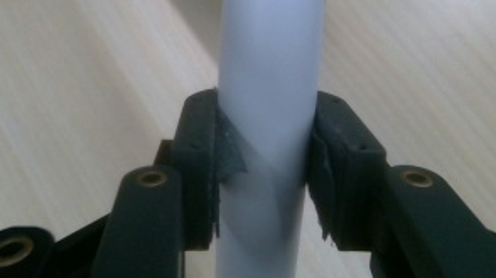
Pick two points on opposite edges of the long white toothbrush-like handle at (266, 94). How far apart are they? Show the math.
Actual size: about 2.4 cm
Edge pixels: (218, 91), (315, 97)
Size in the image = sqrt((315 - 218)^2 + (97 - 91)^2) = 97 px
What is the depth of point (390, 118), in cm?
25.6
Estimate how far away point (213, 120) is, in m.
0.09
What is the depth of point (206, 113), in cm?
8.9
